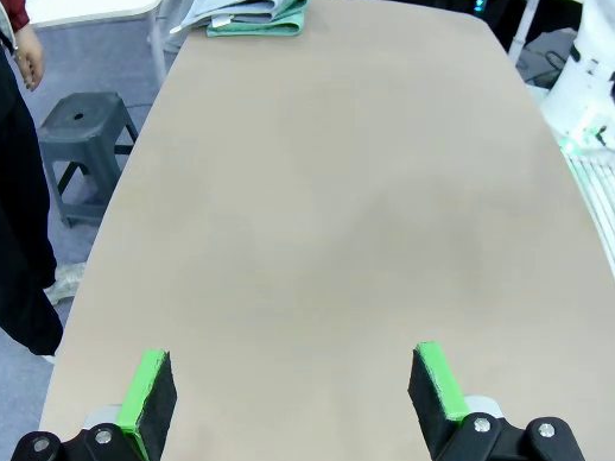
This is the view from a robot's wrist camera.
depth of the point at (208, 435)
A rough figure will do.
31 cm
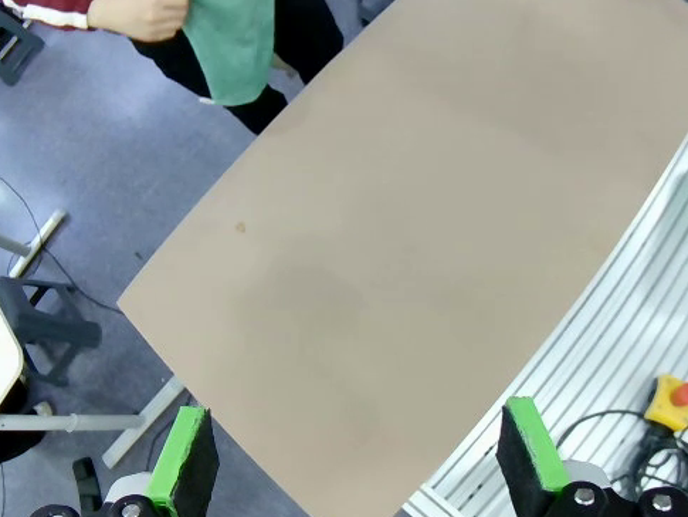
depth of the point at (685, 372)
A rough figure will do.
77 cm
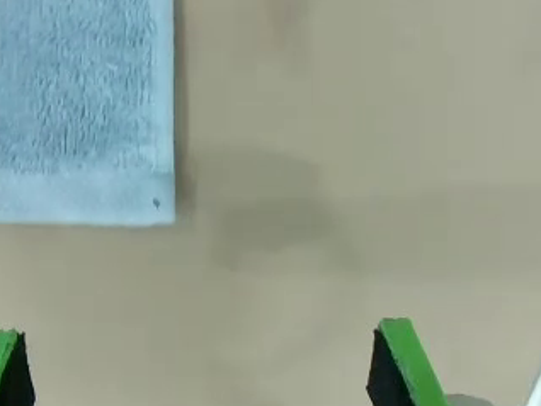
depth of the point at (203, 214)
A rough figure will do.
20 cm
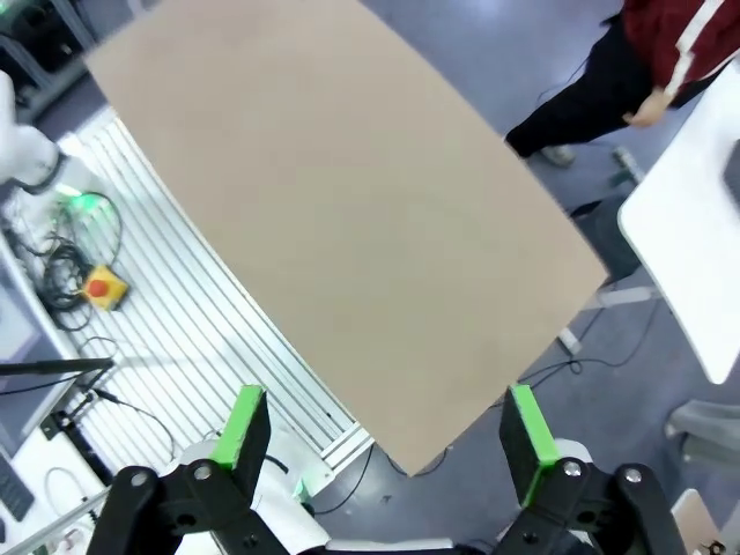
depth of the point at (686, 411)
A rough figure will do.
164 cm
